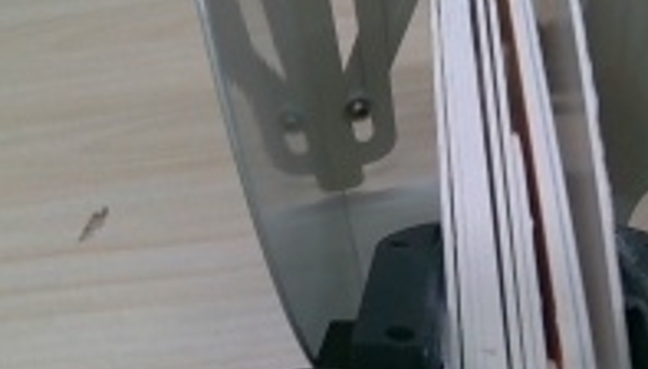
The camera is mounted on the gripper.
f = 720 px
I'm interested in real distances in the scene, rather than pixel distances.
Prompt: Next, the distance between pixel (139, 47) and pixel (123, 189). Tell me briefly.
Response: Straight-line distance, pixel (139, 47) to pixel (123, 189): 0.083 metres.

Prompt: how far apart pixel (166, 324) and pixel (133, 252)
Use a full sentence.
Response: The estimated distance from pixel (133, 252) to pixel (166, 324) is 0.034 metres.

Prompt: 0.4 metres — is pixel (166, 324) closer than that to the camera?
Response: yes

Prompt: I'd like the distance from the camera to pixel (133, 252). Use a full sentence.
Response: Pixel (133, 252) is at a depth of 0.263 metres.

